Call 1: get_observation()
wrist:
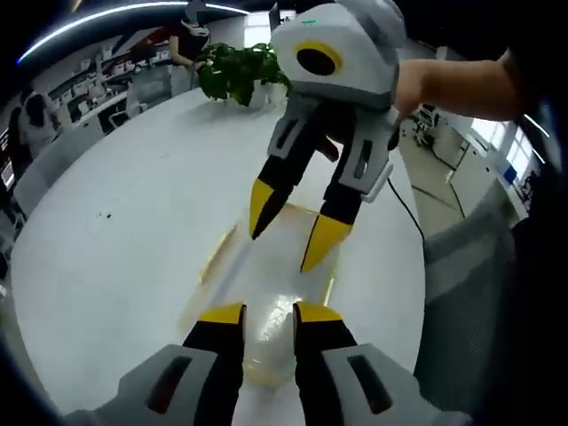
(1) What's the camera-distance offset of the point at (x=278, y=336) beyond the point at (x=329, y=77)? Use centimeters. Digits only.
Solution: 9
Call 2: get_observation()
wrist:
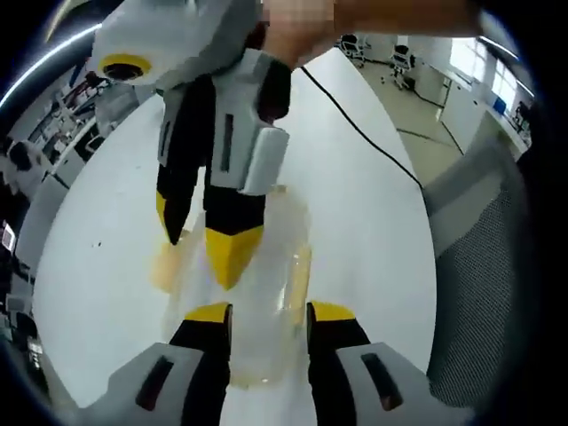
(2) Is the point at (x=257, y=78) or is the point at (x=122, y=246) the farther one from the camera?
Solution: point at (x=122, y=246)
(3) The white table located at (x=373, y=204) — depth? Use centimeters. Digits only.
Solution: 24
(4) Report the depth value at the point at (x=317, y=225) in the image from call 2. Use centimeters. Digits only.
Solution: 24
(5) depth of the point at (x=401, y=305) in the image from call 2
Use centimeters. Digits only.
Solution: 16
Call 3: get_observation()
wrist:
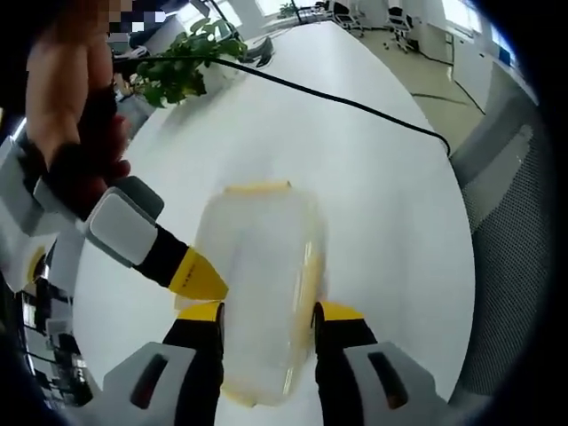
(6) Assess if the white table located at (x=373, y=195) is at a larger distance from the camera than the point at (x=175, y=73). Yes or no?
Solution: no
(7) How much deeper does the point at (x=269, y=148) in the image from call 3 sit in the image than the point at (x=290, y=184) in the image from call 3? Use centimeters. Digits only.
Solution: 5
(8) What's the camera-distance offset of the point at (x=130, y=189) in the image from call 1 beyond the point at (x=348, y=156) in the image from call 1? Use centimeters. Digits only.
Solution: 21
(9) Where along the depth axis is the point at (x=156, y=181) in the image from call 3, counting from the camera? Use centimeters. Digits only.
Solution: 42
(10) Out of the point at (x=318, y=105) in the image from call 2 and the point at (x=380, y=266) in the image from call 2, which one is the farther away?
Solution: point at (x=318, y=105) in the image from call 2
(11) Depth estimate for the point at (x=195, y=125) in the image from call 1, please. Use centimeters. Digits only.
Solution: 53
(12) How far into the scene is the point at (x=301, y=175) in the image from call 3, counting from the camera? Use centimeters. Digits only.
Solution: 25
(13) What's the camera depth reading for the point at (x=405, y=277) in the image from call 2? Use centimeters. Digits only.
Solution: 18
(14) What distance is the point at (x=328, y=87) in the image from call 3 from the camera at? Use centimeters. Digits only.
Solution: 33
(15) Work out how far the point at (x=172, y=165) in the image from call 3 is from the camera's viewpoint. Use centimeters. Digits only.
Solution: 42
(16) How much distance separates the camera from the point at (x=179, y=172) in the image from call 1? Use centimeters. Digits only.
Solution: 36
